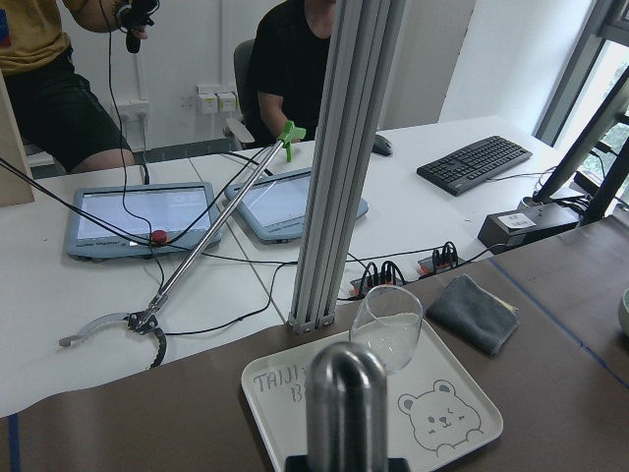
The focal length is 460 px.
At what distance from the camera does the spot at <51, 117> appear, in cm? 122.0 centimeters
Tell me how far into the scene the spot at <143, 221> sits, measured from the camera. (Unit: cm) 97.0 centimeters
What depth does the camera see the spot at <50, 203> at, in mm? 1021 millimeters
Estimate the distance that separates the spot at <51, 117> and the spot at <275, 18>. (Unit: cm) 78.3 centimeters
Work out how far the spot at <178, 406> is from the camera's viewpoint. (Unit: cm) 57.5 centimeters
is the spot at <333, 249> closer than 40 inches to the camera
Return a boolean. true
